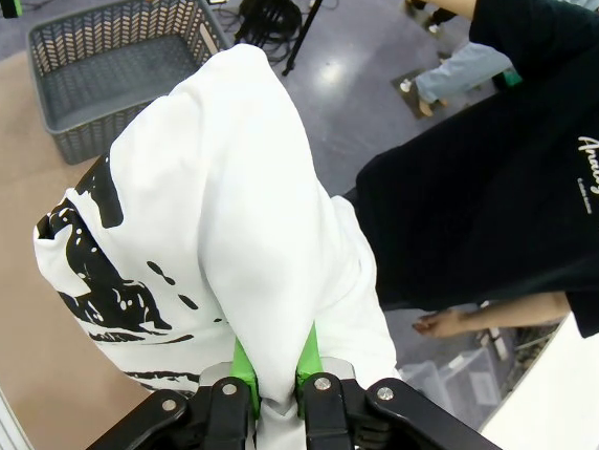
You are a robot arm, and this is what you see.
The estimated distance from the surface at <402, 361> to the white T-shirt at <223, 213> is 1.76 metres.
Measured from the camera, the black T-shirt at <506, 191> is 0.50 metres away.
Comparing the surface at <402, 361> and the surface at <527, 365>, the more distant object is the surface at <527, 365>.
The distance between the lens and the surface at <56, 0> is 1.45 metres.
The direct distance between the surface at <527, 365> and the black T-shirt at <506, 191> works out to 2.20 metres.
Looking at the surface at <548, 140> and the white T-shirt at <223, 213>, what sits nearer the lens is the white T-shirt at <223, 213>.
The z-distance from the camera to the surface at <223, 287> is 0.12 metres.
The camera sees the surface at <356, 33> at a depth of 2.18 metres.
